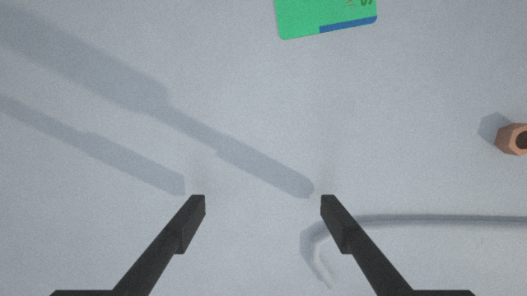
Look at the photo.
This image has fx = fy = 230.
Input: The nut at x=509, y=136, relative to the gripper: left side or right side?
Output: right
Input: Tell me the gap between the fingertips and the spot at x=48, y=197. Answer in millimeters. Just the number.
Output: 139
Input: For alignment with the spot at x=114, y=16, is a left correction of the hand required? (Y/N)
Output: Y
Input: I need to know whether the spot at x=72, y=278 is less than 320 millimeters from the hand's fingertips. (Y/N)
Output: Y
